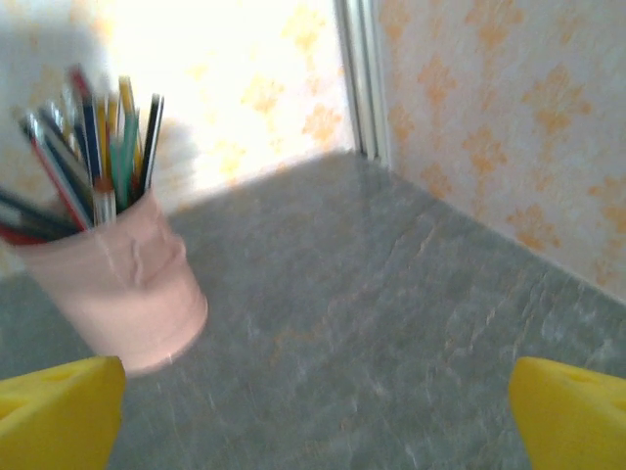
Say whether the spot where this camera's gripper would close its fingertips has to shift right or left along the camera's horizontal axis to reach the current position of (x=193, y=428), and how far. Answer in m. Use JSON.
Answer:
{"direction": "left", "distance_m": 0.076}

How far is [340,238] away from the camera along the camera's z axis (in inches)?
14.61

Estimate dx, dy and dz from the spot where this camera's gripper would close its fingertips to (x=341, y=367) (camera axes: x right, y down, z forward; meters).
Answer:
(0.016, 0.053, 0.156)

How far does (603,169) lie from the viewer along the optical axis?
28.9 cm

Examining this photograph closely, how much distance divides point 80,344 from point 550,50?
1.442 feet

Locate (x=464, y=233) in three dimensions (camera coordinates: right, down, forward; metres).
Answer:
(0.132, 0.002, 0.343)

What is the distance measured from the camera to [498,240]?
0.327 m

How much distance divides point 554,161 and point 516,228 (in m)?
0.088

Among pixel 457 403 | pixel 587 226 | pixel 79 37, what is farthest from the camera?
pixel 79 37

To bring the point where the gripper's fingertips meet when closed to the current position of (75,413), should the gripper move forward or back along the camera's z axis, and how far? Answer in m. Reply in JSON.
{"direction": "back", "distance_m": 0.017}

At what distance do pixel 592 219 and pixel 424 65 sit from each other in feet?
0.772

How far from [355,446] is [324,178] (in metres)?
0.333

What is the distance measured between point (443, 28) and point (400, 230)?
208mm

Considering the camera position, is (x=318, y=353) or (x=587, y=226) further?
(x=587, y=226)

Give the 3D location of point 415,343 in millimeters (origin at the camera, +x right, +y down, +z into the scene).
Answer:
(66, 74, 255)

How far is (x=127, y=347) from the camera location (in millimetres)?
265

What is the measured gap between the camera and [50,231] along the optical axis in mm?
248

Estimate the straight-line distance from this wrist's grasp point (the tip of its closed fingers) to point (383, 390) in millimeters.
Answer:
156

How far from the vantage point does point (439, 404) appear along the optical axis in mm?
217

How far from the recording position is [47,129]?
25.3 centimetres

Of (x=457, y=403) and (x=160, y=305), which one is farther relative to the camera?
(x=160, y=305)

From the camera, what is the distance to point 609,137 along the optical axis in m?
0.276

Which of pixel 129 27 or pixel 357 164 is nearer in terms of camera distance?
pixel 129 27

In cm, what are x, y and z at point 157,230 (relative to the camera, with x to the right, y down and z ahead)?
(-10.4, -0.1, 24.8)

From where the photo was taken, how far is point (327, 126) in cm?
54.5

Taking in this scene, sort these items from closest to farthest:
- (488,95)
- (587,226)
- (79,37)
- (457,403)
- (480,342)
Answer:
(457,403)
(480,342)
(587,226)
(488,95)
(79,37)

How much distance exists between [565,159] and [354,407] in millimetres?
262
